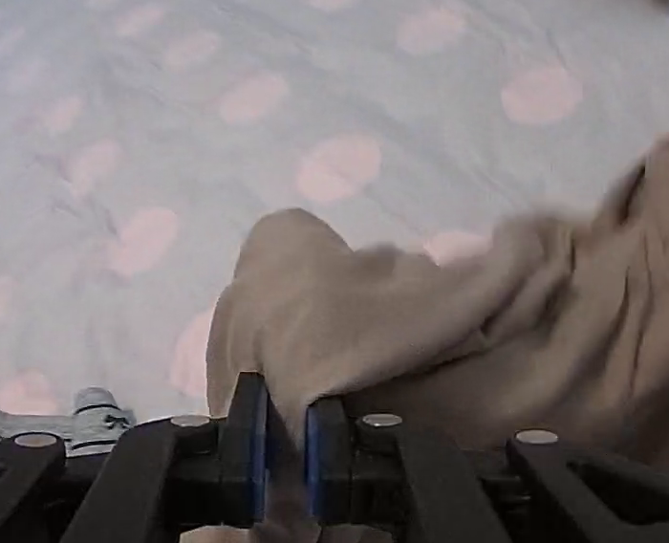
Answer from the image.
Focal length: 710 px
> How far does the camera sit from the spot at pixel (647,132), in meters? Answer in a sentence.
By my estimate, the spot at pixel (647,132) is 0.502 metres from the camera.
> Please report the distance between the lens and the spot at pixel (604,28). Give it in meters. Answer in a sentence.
The range from the camera to the spot at pixel (604,28) is 0.583 metres.
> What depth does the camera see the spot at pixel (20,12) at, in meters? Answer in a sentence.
Along the camera's viewing axis, the spot at pixel (20,12) is 1.083 metres out.
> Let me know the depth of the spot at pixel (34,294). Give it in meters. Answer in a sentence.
The camera sees the spot at pixel (34,294) at a depth of 0.625 metres.
